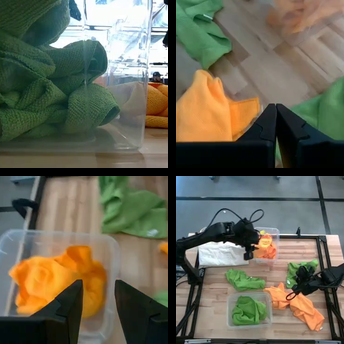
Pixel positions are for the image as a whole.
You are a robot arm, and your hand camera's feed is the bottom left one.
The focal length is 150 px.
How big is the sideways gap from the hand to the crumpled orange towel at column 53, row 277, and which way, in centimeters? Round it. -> left: 7
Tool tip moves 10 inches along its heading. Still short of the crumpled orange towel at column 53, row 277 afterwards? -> no
